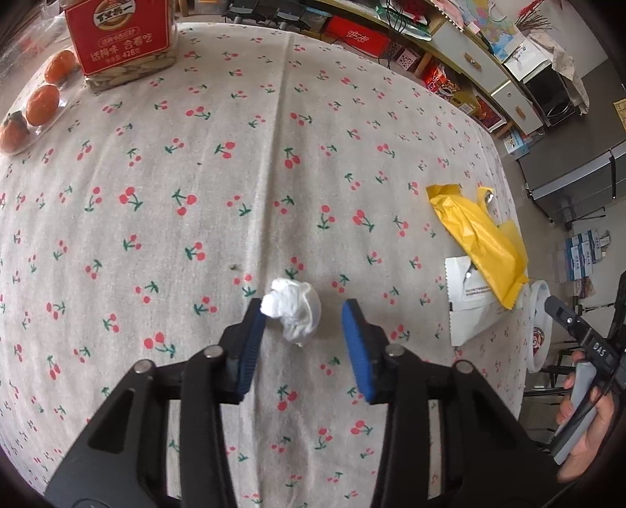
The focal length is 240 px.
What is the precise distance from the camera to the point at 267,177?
145 millimetres

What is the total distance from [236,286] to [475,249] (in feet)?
0.563

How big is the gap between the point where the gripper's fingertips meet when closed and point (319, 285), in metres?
0.021

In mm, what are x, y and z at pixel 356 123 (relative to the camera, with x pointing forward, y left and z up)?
(188, -47, 108)

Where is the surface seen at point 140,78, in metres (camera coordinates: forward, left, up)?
(0.133, 0.139, 0.144)

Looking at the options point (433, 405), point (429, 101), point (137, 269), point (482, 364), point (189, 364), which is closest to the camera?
point (189, 364)

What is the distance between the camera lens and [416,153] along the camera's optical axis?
20.6cm

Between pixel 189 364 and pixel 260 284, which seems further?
pixel 260 284

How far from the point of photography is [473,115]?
0.993 meters

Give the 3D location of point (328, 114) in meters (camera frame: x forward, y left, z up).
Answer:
(0.180, -0.021, 0.111)

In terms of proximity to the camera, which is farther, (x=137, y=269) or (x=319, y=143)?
(x=319, y=143)

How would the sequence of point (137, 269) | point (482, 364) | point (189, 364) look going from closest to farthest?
1. point (189, 364)
2. point (137, 269)
3. point (482, 364)

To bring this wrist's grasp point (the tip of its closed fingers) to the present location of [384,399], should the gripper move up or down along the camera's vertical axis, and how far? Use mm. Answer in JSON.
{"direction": "down", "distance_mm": 17}

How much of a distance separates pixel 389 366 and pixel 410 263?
116mm

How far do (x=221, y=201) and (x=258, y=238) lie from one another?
3.1 cm

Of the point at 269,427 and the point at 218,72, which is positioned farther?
the point at 218,72

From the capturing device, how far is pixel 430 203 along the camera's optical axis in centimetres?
19.5

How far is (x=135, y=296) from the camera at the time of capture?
107 millimetres

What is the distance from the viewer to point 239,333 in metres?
0.088

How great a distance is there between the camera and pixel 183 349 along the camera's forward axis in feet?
0.358

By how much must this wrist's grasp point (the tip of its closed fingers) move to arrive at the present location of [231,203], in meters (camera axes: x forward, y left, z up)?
(0.005, 0.041, 0.060)

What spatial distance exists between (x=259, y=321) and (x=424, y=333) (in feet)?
0.437

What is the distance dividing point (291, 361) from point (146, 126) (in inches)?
7.21

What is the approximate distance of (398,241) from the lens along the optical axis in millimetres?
173

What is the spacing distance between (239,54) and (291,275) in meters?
0.204

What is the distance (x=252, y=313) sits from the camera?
0.104 meters

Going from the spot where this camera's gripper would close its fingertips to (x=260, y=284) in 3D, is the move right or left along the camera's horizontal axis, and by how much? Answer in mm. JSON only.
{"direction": "left", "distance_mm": 23}
